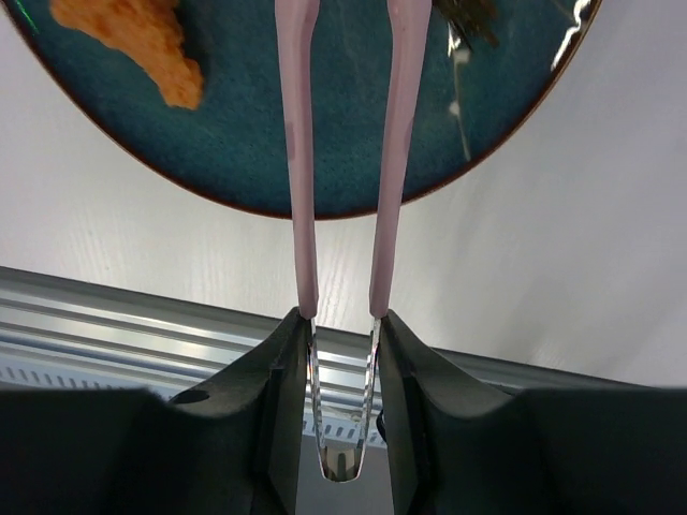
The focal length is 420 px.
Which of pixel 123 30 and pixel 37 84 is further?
pixel 37 84

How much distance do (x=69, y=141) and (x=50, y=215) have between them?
0.059 meters

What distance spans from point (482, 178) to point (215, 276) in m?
0.176

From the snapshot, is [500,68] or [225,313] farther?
[225,313]

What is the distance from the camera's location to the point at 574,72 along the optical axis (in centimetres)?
18.0

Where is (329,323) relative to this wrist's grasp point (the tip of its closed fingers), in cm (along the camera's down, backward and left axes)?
(2.4, -14.9, 1.2)

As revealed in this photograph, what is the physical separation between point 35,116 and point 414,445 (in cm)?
24.6

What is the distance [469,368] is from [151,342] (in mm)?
247

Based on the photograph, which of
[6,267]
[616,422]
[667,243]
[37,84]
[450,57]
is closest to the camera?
[616,422]

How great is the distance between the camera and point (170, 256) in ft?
0.879

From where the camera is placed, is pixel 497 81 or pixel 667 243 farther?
pixel 667 243

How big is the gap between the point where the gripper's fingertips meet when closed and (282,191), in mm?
81

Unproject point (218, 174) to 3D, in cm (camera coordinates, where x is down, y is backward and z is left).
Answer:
(-4.2, -19.8, 6.1)

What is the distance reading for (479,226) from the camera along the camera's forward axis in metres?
0.235

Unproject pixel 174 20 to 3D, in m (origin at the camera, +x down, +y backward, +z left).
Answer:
(-0.091, -0.157, 0.066)

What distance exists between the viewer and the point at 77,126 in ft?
0.701

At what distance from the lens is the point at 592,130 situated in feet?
0.642

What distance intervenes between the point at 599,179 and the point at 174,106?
0.683 ft

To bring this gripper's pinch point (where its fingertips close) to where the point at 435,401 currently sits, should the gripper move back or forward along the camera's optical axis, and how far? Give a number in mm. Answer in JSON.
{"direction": "back", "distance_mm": 81}

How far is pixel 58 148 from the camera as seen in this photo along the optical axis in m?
0.223

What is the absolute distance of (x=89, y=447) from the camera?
3.2 centimetres

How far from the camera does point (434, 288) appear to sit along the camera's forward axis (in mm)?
268

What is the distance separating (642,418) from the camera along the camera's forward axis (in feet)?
0.108

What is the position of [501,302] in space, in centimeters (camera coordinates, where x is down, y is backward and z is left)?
(2.6, -27.2, -10.0)

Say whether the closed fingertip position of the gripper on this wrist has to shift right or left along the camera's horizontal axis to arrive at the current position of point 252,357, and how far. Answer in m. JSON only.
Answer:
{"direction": "left", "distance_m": 0.020}

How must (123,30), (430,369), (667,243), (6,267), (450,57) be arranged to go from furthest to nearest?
1. (6,267)
2. (667,243)
3. (450,57)
4. (123,30)
5. (430,369)

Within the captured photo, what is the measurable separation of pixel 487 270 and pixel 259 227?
140 millimetres
